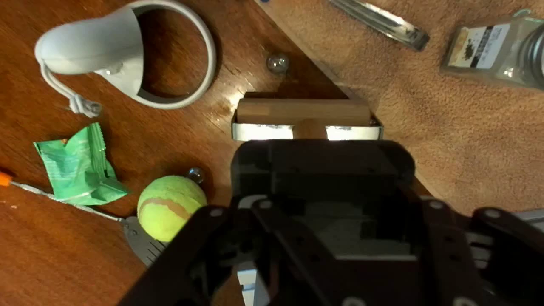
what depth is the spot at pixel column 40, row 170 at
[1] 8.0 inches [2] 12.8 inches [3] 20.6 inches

[2] 12.8 inches

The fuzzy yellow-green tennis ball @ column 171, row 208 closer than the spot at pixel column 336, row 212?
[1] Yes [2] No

[2] No

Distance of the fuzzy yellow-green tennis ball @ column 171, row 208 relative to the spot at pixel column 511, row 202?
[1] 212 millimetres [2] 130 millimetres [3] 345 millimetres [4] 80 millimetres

[3] 345 millimetres

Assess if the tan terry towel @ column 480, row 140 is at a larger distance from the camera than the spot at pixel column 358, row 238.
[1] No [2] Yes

[2] Yes

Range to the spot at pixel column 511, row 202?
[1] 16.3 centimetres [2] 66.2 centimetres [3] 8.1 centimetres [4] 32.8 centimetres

[4] 32.8 centimetres

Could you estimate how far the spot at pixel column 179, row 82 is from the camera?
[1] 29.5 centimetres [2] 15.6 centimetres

[1] 29.5 centimetres

